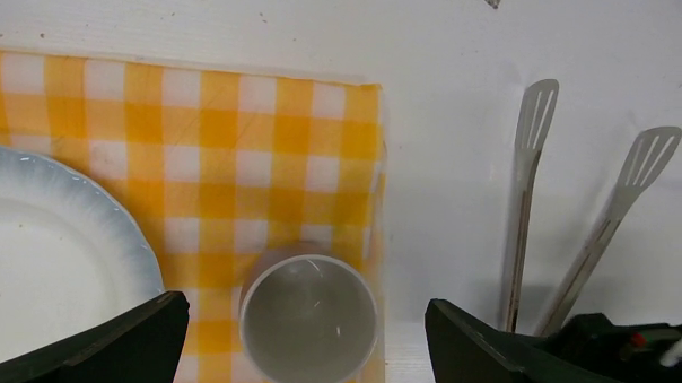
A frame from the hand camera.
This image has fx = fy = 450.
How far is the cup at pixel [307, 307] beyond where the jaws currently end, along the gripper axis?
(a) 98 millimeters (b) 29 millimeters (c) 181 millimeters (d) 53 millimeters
a
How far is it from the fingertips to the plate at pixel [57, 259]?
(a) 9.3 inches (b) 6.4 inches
a
